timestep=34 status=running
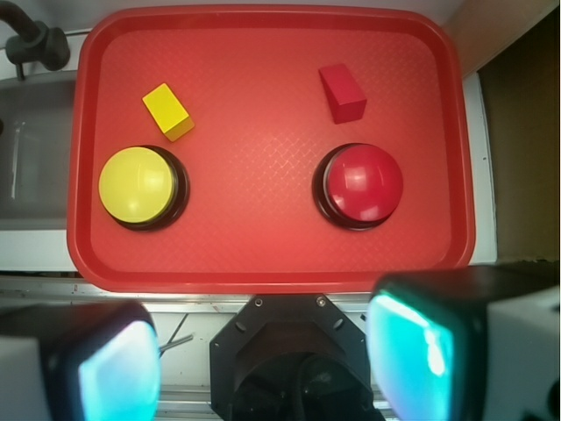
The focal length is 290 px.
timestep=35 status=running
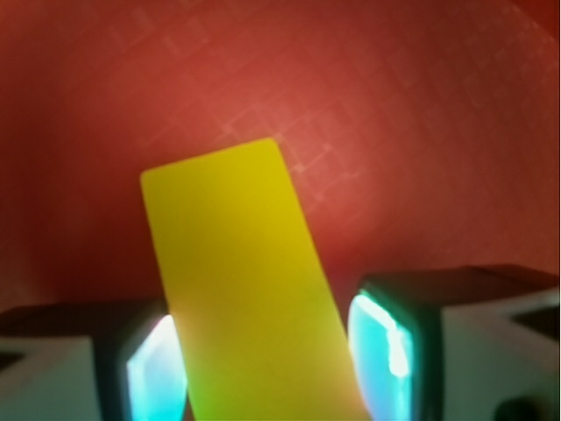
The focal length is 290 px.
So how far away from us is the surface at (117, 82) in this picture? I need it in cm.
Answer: 6.2 centimetres
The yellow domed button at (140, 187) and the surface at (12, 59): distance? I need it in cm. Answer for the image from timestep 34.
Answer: 19.9 centimetres
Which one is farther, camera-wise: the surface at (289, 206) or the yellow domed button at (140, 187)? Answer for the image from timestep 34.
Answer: the surface at (289, 206)
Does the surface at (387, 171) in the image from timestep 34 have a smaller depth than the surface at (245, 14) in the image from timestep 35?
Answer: no
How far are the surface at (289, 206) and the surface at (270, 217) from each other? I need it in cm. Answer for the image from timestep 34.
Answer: 2.3 centimetres
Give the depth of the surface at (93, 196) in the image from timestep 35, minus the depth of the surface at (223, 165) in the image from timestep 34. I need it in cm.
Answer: -23.4 centimetres
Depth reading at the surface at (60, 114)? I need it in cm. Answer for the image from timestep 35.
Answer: 6.1 centimetres
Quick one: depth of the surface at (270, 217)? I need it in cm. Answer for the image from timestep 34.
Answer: 29.6 centimetres
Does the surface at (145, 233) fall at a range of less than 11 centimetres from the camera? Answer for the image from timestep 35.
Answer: yes
